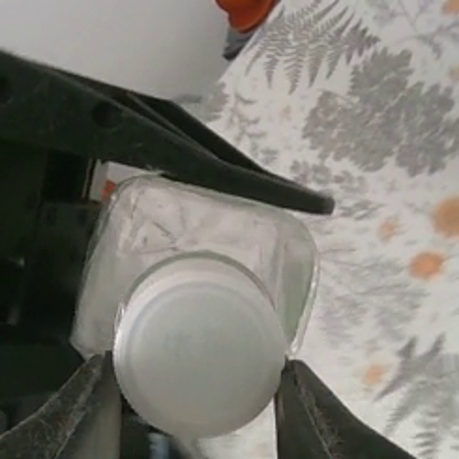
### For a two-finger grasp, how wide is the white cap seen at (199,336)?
0.032 m

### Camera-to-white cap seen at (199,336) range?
0.136 m

